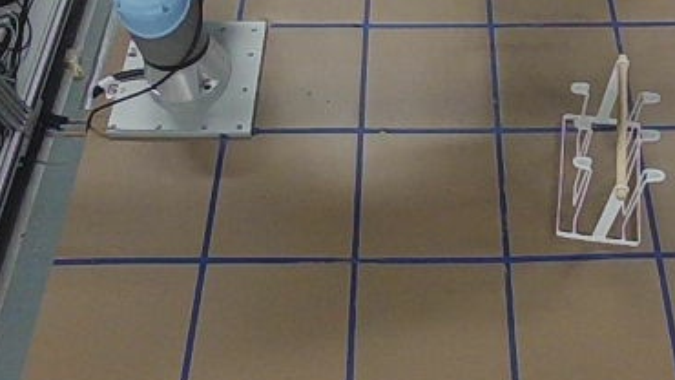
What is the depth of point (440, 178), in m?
1.13
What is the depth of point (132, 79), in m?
1.21
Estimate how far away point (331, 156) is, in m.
1.15
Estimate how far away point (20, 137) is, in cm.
196.2
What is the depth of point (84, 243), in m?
1.08
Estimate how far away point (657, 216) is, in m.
1.09
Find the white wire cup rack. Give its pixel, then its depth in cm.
(599, 152), 115.1 cm
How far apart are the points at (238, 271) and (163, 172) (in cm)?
23.4
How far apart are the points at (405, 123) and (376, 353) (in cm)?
40.1
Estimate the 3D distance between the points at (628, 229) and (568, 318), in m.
0.18
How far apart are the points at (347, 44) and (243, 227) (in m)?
0.40
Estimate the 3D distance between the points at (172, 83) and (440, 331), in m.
0.61
